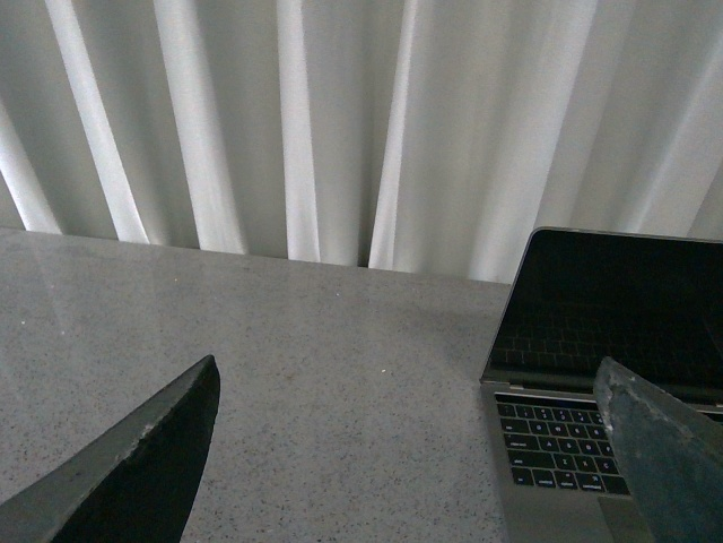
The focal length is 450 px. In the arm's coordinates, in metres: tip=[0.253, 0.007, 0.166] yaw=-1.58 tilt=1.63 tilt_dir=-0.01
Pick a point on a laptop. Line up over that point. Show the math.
Laptop: at (548, 446)
Spot straight below the gripper: below the image
Gap right in the image ≈ 0.177 m
Gap up in the image ≈ 0.227 m
Image right, in the arm's axes = (cos(yaw), sin(yaw)) = (cos(-1.58), sin(-1.58)) = (-0.009, -1.000)
Image up, in the arm's axes = (-sin(yaw), cos(yaw)) = (1.000, -0.009)
Move = gap right * image right + gap up * image up = 0.177 * (-0.009, -1.000) + 0.227 * (1.000, -0.009) = (0.225, -0.179) m
Goal = tip + move = (0.253, 0.007) + (0.225, -0.179) = (0.478, -0.172) m
Length of the move = sqrt(0.225^2 + (-0.179)^2) = 0.288 m
Already lined up (within 0.02 m)? 0.288 >= 0.02, so no
